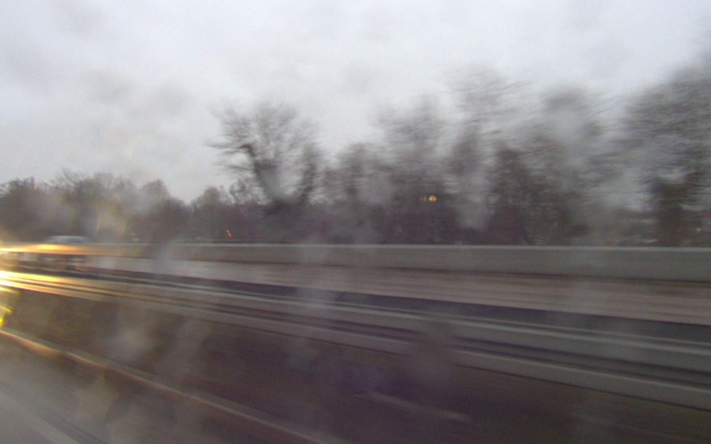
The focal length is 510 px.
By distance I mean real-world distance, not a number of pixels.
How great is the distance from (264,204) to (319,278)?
27823mm

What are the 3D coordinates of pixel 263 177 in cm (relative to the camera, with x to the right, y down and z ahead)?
(-578, -273, 3162)

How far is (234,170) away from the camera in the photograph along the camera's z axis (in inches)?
1320

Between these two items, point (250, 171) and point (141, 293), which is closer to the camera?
point (141, 293)

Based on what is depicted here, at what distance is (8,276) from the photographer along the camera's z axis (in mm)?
10117

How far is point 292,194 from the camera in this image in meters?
33.0

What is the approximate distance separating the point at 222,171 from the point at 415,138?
42.8 ft

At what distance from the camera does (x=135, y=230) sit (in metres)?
64.4

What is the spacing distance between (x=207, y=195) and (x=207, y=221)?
4034 millimetres

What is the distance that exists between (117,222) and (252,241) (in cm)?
3872

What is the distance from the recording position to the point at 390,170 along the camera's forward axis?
2368cm

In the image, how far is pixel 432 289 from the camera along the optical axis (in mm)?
3945

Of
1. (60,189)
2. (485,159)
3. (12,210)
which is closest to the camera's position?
(485,159)

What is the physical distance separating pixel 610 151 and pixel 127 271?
17.4 m

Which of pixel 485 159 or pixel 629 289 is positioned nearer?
pixel 629 289

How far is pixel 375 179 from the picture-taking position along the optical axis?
25275 millimetres

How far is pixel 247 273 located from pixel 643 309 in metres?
4.24

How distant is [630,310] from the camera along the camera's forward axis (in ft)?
10.7

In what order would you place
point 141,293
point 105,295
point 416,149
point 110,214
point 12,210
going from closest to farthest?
1. point 141,293
2. point 105,295
3. point 416,149
4. point 110,214
5. point 12,210

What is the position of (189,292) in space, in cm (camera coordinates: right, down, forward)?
(-206, 85, 621)

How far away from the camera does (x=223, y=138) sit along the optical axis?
31.4m

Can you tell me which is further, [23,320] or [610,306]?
[23,320]

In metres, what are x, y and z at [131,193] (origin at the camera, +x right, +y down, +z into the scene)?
(-28.82, -3.51, 64.57)
